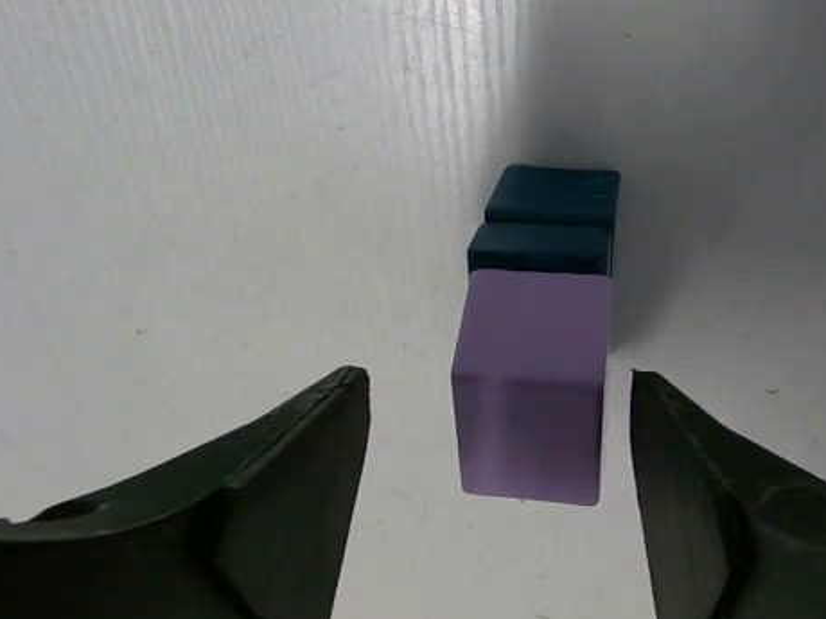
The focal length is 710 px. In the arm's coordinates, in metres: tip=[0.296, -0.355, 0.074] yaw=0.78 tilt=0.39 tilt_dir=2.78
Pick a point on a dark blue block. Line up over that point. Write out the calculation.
Dark blue block: at (544, 196)
Where the gripper would land: (496, 385)
Error right in the picture ≈ 0.004 m
Error up in the picture ≈ 0.028 m
Picture right, in the arm's axes = (cos(yaw), sin(yaw)) = (cos(0.78), sin(0.78)) = (0.711, 0.703)
Picture up, in the arm's axes = (-sin(yaw), cos(yaw)) = (-0.703, 0.711)
Move = error right × picture right + error up × picture up = 0.004 × (0.711, 0.703) + 0.028 × (-0.703, 0.711) = (-0.017, 0.023) m
Goal = tip + move = (0.296, -0.355) + (-0.017, 0.023) = (0.279, -0.332) m
Distance to move = √((-0.017)² + 0.023²) = 0.029 m
Lined up to begin with (within 0.02 m)? 0.029 ≥ 0.02, so no
